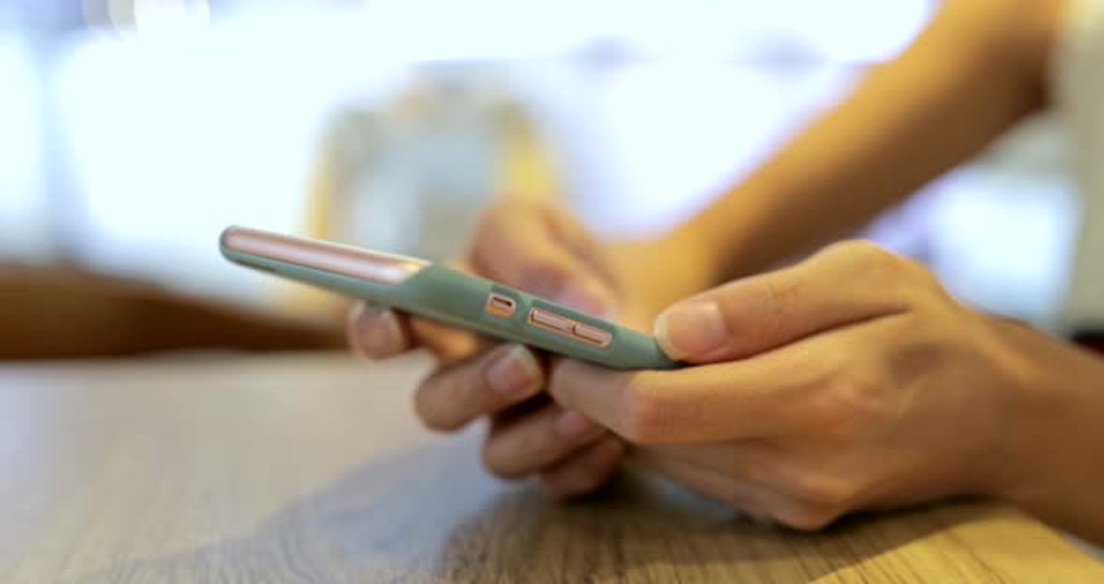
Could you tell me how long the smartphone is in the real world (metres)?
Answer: 0.138 metres.
